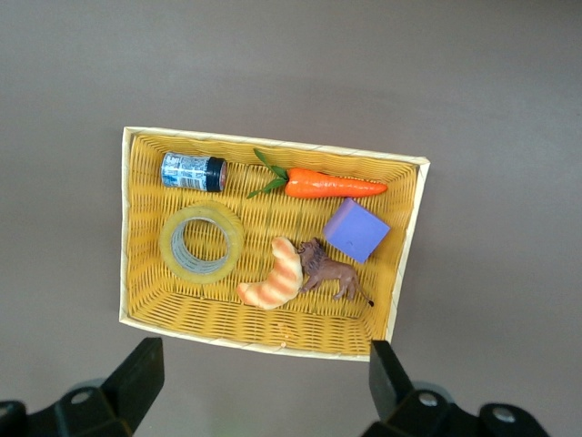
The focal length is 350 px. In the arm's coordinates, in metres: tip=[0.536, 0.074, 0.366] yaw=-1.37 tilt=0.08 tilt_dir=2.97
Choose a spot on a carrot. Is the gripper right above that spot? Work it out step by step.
Carrot: at (306, 184)
Where the gripper would land: (290, 213)
Error right in the image ≈ 0.022 m
Error up in the image ≈ 0.046 m
Image right, in the arm's axes = (cos(yaw), sin(yaw)) = (cos(-1.37), sin(-1.37)) = (0.199, -0.980)
Image up, in the arm's axes = (-sin(yaw), cos(yaw)) = (0.980, 0.199)
Move = error right × image right + error up × image up = 0.022 × (0.199, -0.980) + 0.046 × (0.980, 0.199) = (0.049, -0.012) m
Target = tip + move = (0.536, 0.074) + (0.049, -0.012) = (0.585, 0.062) m
Length of the move = √(0.049² + (-0.012)²) = 0.050 m
Lined up (within 0.02 m)? 0.050 ≥ 0.02, so no
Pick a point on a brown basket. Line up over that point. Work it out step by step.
Brown basket: at (314, 325)
Where the gripper would land: (290, 213)
Error right in the image ≈ 0.034 m
Error up in the image ≈ -0.169 m
Image right, in the arm's axes = (cos(yaw), sin(yaw)) = (cos(-1.37), sin(-1.37)) = (0.199, -0.980)
Image up, in the arm's axes = (-sin(yaw), cos(yaw)) = (0.980, 0.199)
Move = error right × image right + error up × image up = 0.034 × (0.199, -0.980) + (-0.169) × (0.980, 0.199) = (-0.159, -0.067) m
Target = tip + move = (0.536, 0.074) + (-0.159, -0.067) = (0.377, 0.007) m
Length of the move = √((-0.159)² + (-0.067)²) = 0.173 m
Lined up to begin with (within 0.02 m)? 0.173 ≥ 0.02, so no
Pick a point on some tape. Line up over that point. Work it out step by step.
Tape: at (188, 268)
Where the gripper would land: (290, 213)
Error right in the image ≈ -0.145 m
Error up in the image ≈ -0.071 m
Image right, in the arm's axes = (cos(yaw), sin(yaw)) = (cos(-1.37), sin(-1.37)) = (0.199, -0.980)
Image up, in the arm's axes = (-sin(yaw), cos(yaw)) = (0.980, 0.199)
Move = error right × image right + error up × image up = -0.145 × (0.199, -0.980) + (-0.071) × (0.980, 0.199) = (-0.098, 0.128) m
Target = tip + move = (0.536, 0.074) + (-0.098, 0.128) = (0.438, 0.202) m
Length of the move = √((-0.098)² + 0.128²) = 0.161 m
Lined up to begin with (within 0.02 m)? 0.161 ≥ 0.02, so no
